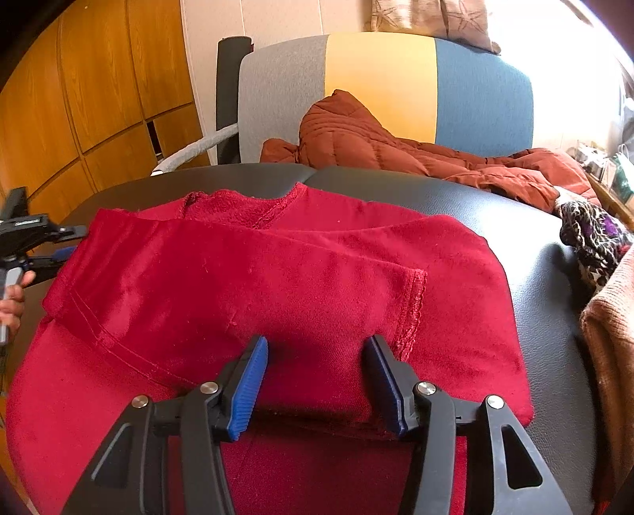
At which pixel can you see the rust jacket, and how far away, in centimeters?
<377, 146>, 45.8cm
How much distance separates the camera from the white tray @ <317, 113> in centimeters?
I can't answer that: there isn't a white tray in the photo.
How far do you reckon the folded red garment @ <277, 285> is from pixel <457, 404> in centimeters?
Approximately 10.1cm.
